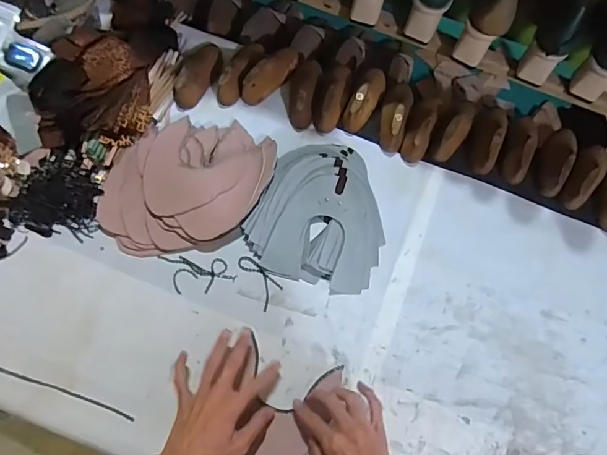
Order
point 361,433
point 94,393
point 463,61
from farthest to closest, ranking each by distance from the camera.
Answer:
point 463,61
point 94,393
point 361,433

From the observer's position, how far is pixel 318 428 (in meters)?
0.532

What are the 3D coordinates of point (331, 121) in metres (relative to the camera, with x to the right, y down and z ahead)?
(0.048, -0.181, 0.751)

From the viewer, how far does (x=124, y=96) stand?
709mm

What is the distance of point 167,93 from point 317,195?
1.091ft

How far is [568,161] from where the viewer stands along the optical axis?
69.9cm

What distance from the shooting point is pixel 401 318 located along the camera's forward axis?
65.6 centimetres

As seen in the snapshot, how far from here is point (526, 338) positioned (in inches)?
25.53

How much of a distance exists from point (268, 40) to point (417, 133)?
1.264 feet

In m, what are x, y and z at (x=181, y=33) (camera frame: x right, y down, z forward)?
(-0.223, -0.356, 0.811)

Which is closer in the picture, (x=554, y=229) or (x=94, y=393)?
(x=94, y=393)

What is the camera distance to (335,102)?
0.741 m

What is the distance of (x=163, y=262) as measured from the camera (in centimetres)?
67.1

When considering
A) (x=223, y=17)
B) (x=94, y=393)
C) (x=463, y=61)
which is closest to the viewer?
(x=94, y=393)

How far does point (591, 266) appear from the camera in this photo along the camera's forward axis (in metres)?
0.689

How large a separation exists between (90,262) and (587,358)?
75.4cm

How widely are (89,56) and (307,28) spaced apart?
417 mm

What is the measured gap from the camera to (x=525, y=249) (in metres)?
0.687

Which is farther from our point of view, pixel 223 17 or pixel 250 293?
pixel 223 17

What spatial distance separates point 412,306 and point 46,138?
25.08 inches

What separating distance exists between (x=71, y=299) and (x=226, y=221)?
0.816ft

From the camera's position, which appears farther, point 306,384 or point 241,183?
point 241,183

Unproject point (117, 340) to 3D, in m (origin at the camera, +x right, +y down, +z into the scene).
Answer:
(-0.261, 0.159, 0.625)
